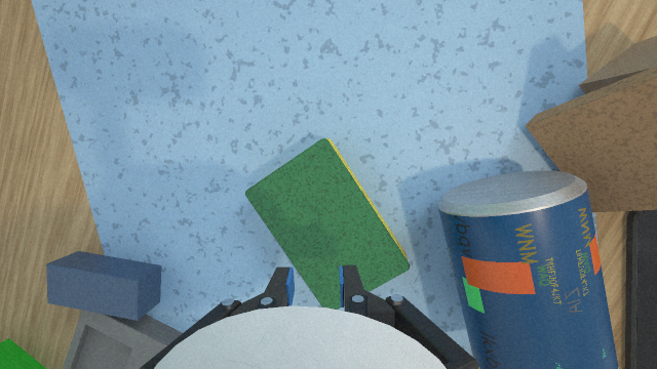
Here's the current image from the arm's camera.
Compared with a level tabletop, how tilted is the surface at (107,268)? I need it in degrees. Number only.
90
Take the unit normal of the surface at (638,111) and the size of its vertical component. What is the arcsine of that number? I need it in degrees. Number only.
26
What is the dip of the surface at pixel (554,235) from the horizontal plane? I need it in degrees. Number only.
7
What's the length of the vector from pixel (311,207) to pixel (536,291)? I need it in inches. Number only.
5.1
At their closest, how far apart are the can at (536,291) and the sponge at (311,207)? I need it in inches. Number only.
1.0
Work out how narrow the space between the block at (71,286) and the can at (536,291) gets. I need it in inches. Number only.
8.5
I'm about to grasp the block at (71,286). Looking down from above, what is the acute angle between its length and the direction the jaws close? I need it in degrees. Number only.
9
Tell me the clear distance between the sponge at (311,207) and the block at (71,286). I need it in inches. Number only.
4.1
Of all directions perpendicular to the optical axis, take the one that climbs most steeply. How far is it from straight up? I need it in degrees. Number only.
79
